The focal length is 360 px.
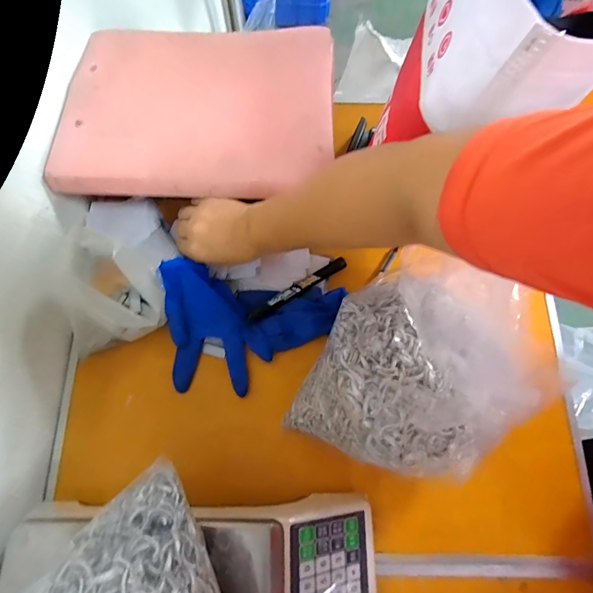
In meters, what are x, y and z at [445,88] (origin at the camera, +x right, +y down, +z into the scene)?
(0.113, -0.157, 0.275)

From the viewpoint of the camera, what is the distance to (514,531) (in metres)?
0.400

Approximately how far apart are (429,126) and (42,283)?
44.9 centimetres

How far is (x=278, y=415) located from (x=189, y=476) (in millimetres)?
118

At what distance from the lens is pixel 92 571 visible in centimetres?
22.8

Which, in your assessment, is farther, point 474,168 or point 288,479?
point 288,479

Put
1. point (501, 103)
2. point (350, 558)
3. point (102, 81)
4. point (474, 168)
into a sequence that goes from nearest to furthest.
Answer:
point (474, 168), point (501, 103), point (350, 558), point (102, 81)

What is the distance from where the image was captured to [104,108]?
43.3cm

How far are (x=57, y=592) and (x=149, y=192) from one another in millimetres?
352

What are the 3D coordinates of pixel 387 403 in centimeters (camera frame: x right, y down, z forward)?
(7.6, 9.1, 30.7)

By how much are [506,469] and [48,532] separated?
1.537ft

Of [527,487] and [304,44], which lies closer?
[527,487]

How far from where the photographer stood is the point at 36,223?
16.20 inches

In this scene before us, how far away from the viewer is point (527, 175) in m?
0.172

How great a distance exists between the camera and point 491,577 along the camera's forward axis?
0.378 m

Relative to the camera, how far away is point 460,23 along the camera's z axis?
0.851 ft

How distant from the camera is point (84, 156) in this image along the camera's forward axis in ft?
1.336

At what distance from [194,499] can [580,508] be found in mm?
423

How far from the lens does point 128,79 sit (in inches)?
17.67

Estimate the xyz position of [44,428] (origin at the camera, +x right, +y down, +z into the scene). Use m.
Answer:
(-0.291, 0.152, 0.421)

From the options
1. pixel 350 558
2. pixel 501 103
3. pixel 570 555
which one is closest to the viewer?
pixel 501 103

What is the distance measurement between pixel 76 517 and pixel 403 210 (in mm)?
366

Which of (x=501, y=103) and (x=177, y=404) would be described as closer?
(x=501, y=103)
